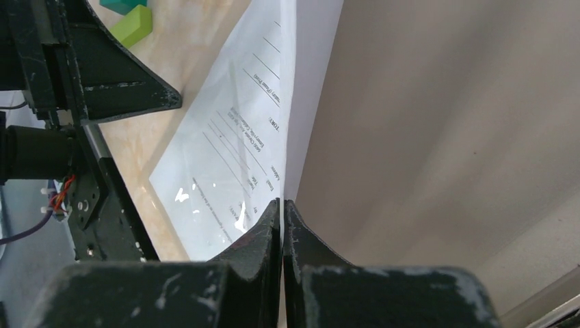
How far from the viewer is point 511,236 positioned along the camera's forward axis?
0.123 m

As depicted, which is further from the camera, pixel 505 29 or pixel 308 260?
pixel 505 29

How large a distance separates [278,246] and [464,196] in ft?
0.304

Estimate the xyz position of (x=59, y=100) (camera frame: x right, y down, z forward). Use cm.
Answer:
(-14.4, -4.1, 18.2)

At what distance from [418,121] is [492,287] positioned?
0.266 ft

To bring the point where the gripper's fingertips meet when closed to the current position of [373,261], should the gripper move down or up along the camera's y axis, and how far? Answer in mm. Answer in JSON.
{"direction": "down", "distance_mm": 30}

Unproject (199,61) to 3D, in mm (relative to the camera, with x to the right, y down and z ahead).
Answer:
(-77, -89, 249)

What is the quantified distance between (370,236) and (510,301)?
2.53 inches

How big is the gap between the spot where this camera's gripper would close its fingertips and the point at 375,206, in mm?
50

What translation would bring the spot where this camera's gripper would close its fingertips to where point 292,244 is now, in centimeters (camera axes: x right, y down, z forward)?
(0.5, 0.3, -5.9)

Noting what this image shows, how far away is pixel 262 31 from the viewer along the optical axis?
20.9 cm

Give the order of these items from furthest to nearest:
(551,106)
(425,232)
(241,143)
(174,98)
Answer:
1. (174,98)
2. (241,143)
3. (425,232)
4. (551,106)

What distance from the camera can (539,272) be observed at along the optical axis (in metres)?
0.118

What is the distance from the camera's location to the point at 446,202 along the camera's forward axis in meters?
0.138

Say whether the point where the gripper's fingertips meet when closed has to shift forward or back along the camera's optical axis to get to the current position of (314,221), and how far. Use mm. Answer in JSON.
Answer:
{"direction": "forward", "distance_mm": 29}

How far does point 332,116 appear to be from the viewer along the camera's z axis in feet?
0.573

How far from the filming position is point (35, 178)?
0.345m

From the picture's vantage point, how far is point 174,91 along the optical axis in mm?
248

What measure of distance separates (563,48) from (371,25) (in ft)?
0.278

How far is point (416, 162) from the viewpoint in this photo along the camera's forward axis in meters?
0.146

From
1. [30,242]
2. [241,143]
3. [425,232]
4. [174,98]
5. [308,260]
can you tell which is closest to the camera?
[308,260]

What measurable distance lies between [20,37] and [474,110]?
230 millimetres

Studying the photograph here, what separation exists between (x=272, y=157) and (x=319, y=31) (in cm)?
8.2

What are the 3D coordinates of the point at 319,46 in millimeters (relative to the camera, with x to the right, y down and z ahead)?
(17, -68, 166)

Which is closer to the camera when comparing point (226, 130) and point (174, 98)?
point (226, 130)

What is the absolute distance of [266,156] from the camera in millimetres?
202

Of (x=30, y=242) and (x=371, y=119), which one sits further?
(x=30, y=242)
